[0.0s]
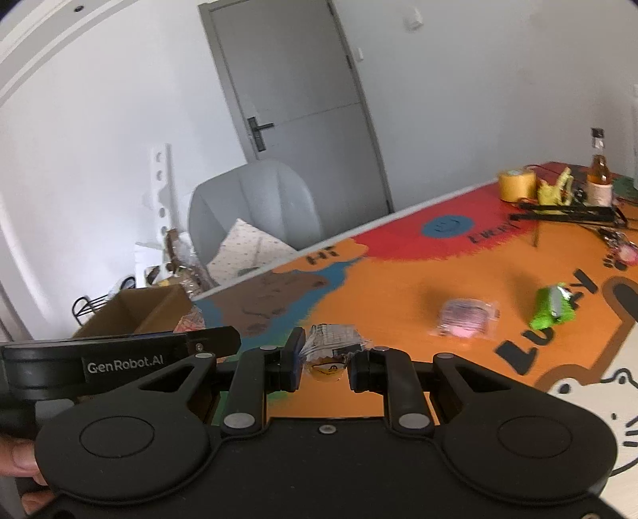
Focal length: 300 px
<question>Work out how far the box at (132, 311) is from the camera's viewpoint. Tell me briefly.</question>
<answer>36.3 centimetres, roughly.</answer>
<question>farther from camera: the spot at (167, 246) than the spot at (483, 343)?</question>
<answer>yes</answer>
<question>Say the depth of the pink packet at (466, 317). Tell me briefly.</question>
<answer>Roughly 24.6 centimetres from the viewpoint.</answer>
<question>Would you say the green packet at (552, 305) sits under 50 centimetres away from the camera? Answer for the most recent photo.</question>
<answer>yes</answer>
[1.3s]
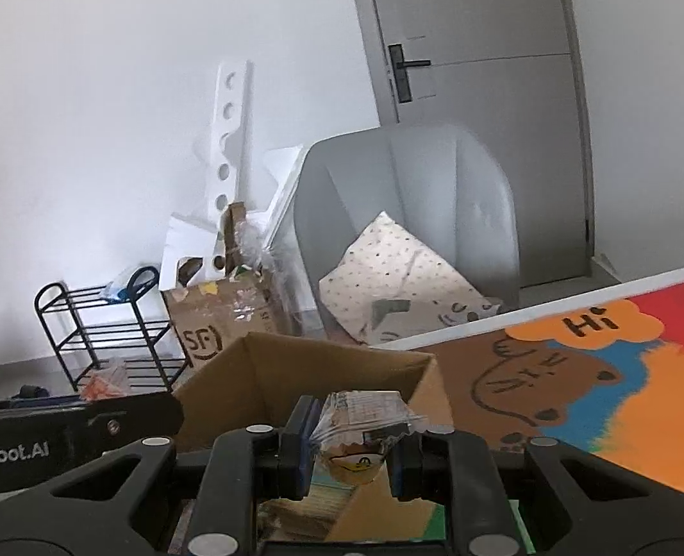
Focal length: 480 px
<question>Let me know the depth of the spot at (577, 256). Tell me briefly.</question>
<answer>197.9 centimetres.</answer>
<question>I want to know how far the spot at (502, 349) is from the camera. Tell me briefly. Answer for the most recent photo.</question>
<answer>44.6 centimetres.</answer>
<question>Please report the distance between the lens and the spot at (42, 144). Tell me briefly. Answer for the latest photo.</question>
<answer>About 177.4 centimetres.</answer>
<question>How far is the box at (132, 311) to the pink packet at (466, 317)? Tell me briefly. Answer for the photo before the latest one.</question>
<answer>Around 42.6 centimetres, point to point.</answer>
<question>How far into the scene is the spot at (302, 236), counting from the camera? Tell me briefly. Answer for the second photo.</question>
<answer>Estimated at 98.4 centimetres.</answer>
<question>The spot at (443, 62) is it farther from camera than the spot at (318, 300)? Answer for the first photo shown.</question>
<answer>yes</answer>
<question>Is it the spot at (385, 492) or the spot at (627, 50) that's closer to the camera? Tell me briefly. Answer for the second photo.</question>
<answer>The spot at (385, 492) is closer.</answer>
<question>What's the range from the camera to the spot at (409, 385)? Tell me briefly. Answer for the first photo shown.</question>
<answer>Maybe 7.3 centimetres.</answer>
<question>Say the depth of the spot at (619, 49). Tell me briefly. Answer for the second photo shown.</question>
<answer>Depth: 133.4 centimetres.</answer>
